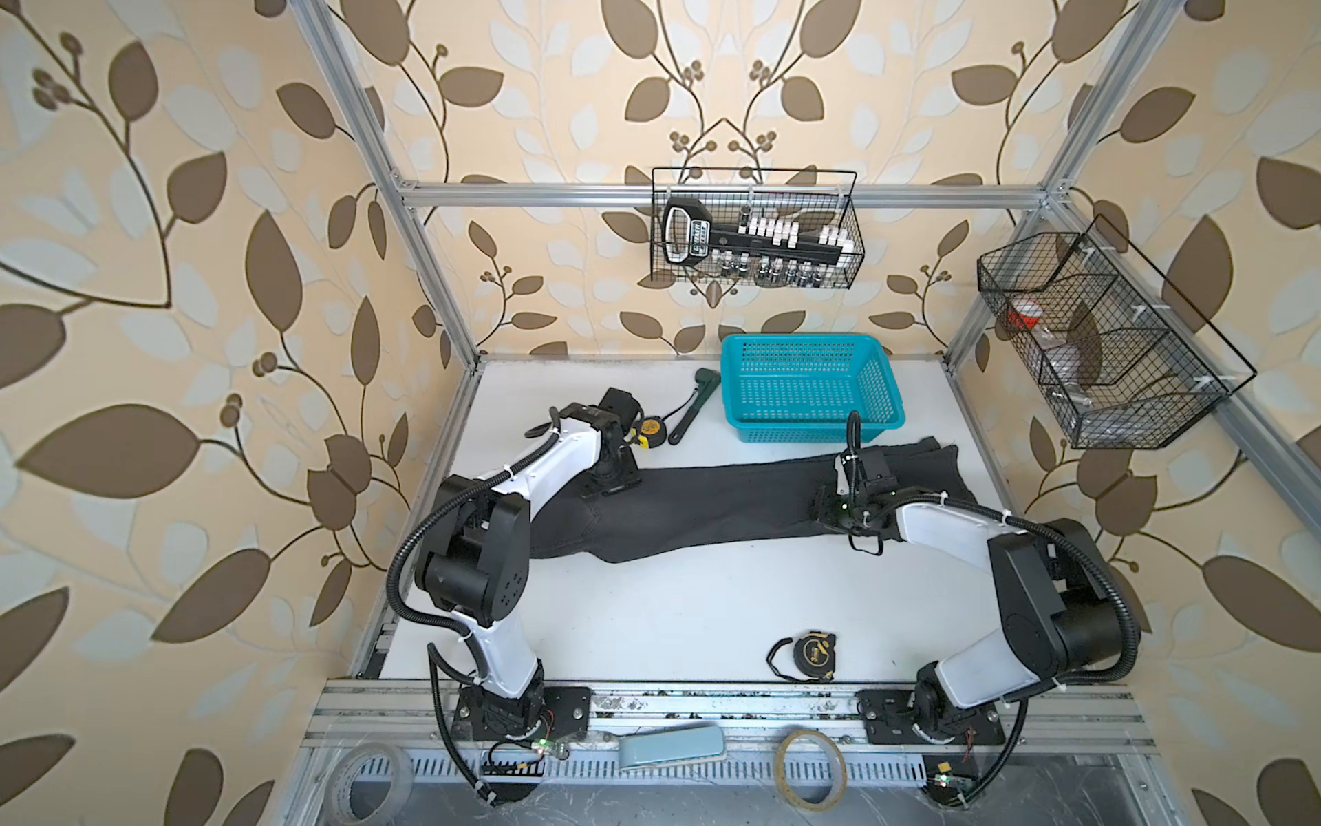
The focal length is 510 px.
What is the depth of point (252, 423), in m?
0.645
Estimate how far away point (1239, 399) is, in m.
0.607
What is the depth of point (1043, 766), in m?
0.715
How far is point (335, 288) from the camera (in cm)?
80.6
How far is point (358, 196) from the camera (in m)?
0.862
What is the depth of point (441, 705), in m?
0.759
